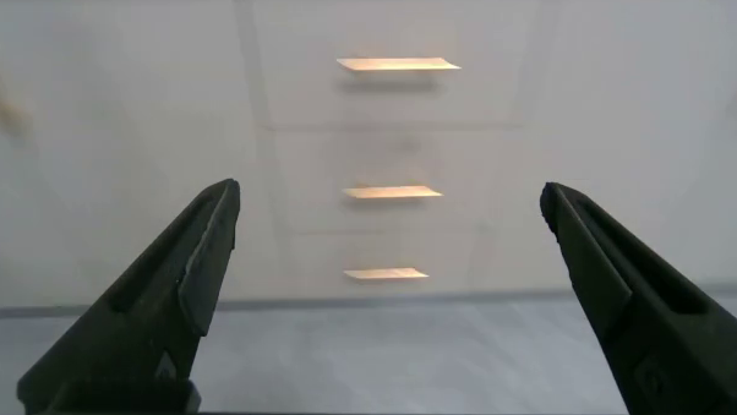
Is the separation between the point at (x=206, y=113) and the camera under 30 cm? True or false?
false
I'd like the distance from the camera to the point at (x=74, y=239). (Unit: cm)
79.1 cm from the camera.
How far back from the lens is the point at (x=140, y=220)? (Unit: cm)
About 76.9 cm from the camera.
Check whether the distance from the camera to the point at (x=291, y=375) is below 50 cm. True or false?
false
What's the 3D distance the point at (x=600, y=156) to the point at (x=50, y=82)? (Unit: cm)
Around 91.0 cm.
